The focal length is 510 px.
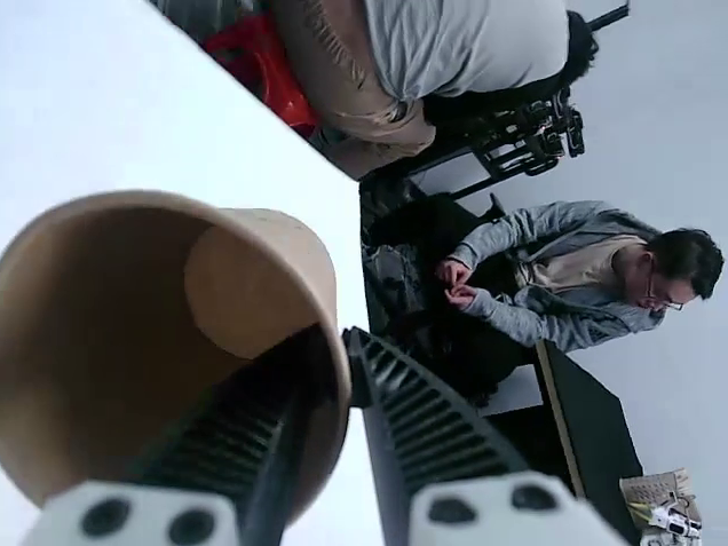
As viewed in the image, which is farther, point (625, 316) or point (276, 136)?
point (625, 316)

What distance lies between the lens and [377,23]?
999 millimetres

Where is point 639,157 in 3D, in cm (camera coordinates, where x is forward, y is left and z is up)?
(184.2, -99.0, 41.6)

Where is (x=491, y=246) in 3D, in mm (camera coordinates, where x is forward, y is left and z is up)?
(1456, -362, 75)

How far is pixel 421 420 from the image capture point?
98 mm

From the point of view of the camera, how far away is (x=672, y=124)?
1817 millimetres

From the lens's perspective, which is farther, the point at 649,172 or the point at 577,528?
the point at 649,172

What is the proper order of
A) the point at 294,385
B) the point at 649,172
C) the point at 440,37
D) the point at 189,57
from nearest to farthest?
the point at 294,385, the point at 189,57, the point at 440,37, the point at 649,172

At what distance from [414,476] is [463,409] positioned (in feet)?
0.071

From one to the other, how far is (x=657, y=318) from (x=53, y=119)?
4.435ft

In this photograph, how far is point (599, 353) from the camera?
171.1 centimetres

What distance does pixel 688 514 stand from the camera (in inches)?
43.19

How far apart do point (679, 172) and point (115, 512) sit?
6.815 feet

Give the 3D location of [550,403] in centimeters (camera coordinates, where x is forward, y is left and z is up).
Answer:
(109.9, -39.8, -27.9)

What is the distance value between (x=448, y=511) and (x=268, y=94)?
119.1 cm

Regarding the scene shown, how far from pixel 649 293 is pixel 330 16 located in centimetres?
96.8

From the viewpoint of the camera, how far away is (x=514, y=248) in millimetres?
1495

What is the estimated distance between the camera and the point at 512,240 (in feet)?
4.886

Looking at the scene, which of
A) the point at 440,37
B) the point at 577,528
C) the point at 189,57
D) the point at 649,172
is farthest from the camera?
the point at 649,172

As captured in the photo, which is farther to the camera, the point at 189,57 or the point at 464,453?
the point at 189,57

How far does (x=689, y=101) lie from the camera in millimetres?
1808

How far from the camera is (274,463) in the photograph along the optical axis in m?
0.091

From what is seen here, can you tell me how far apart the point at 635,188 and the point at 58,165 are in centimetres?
191.7
